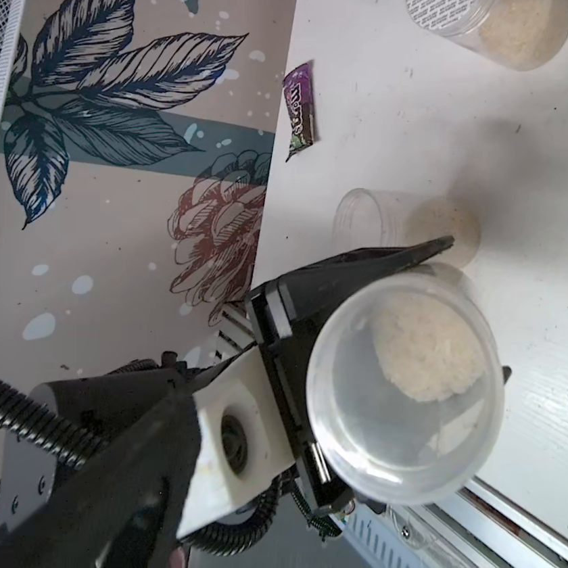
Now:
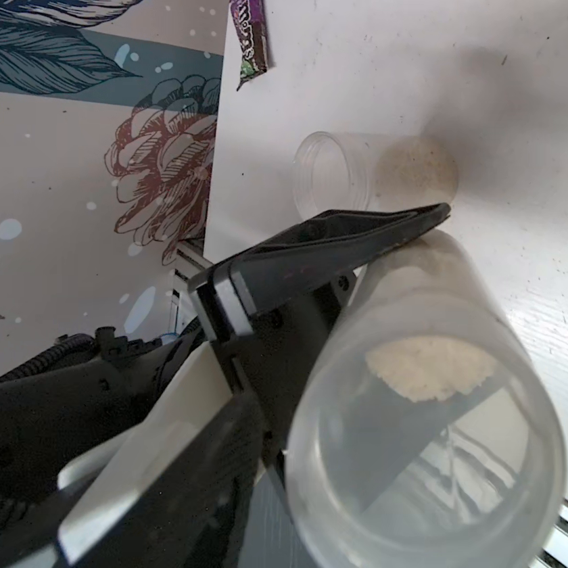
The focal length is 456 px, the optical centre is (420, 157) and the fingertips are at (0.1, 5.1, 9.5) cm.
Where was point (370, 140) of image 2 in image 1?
[401, 197]
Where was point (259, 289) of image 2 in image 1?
[299, 298]
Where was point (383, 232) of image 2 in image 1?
[397, 256]
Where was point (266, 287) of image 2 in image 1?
[304, 296]
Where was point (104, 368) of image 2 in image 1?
[171, 373]
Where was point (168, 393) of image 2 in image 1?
[226, 372]
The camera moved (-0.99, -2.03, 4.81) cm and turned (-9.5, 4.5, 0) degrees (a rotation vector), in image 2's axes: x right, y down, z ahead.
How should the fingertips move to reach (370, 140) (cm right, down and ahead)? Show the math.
Match in image 1: (401, 197)
Lens distortion: small, but non-square pixels can throw off triangulation
Estimated depth ≈ 32.2 cm
Right of the camera = (x − centre x) × depth / focal length = (370 − 420) × 32.2 / 456 = -3.5 cm
Down from the camera = (y − centre y) × depth / focal length = (140 − 157) × 32.2 / 456 = -1.2 cm
From the fingertips = (right, down, depth) − fingertips = (-3.5, -1.2, 32.2) − (0.1, 5.1, 9.5) = (-3.6, -6.3, 22.7) cm
If I closed now, would that point be between the fingertips? no
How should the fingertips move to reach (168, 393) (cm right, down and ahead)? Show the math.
Match in image 1: (226, 372)
Lens distortion: small
Corrected for the turn = (226, 372) rotated by (9.5, -4.5, 0) degrees = (196, 291)
Shift in y = 291 − 393 = -102 px
Pixels from centre = 291 − 157 = 134 px
Depth = (focal length × move down − pixels from centre × move ahead) / shift = (456 × (-2.03) − 134 × 4.81) / (-102) = (-925.68 − 644.54) / (-102) = -1570.22 / (-102) = 15.4 cm
Right of the camera ≈ -8.6 cm
Down from the camera ≈ 7.5 cm
From the fingertips = (right, down, depth) − fingertips = (-8.6, 7.5, 15.4) − (0.1, 5.1, 9.5) = (-8.7, 2.4, 5.9) cm
If I closed now, would that point be between the fingertips? no
